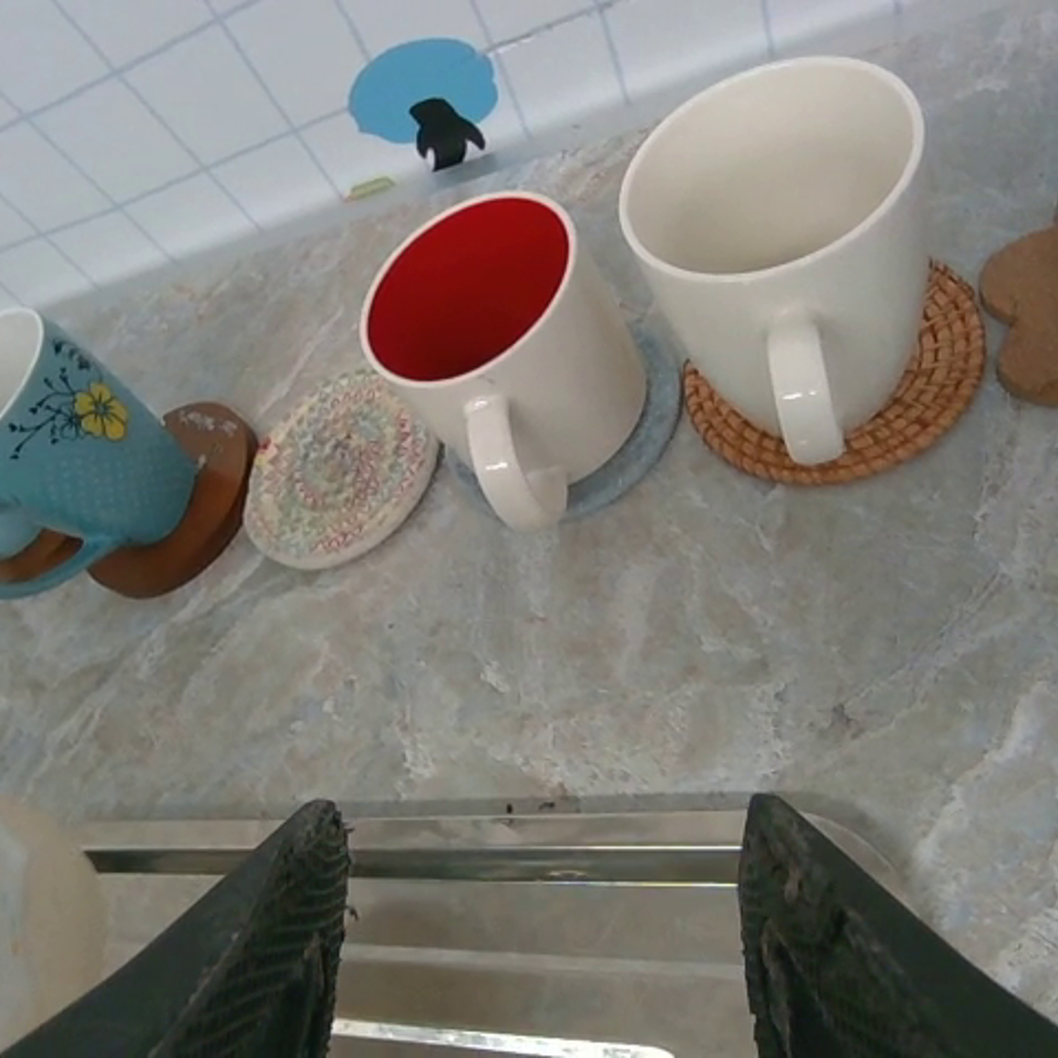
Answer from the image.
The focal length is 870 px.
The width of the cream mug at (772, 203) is 7.3cm.
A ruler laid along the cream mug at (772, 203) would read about 11.1cm.
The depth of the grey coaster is 33.3cm.
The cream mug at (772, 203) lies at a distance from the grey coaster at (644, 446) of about 9.7cm.
